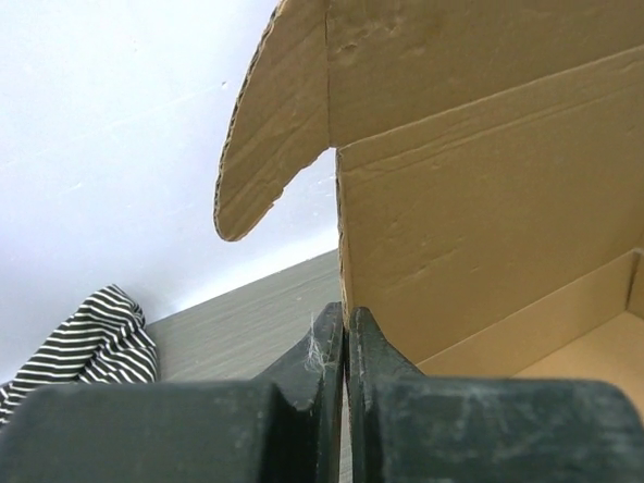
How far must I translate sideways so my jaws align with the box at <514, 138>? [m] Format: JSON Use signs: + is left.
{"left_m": -0.077}
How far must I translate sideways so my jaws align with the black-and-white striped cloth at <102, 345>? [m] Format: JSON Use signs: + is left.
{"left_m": 0.280}
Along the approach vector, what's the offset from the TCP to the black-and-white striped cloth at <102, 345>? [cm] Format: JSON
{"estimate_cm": 15.2}
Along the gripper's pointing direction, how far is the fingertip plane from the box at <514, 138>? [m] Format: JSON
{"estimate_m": 0.084}
